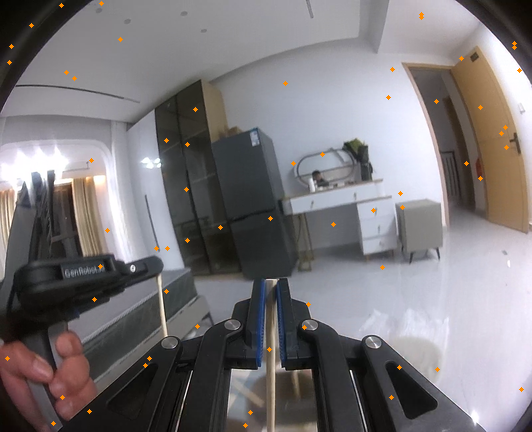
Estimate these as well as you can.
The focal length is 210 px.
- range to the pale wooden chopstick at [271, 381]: 0.11 metres
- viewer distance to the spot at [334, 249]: 2.27 metres
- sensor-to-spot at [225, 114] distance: 2.24 metres
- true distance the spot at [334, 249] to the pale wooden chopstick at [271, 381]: 2.28 metres
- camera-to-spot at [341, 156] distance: 1.96 metres
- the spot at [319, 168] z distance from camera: 2.05 metres
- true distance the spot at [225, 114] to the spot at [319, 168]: 1.36 metres
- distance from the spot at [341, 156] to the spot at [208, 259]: 1.82 metres
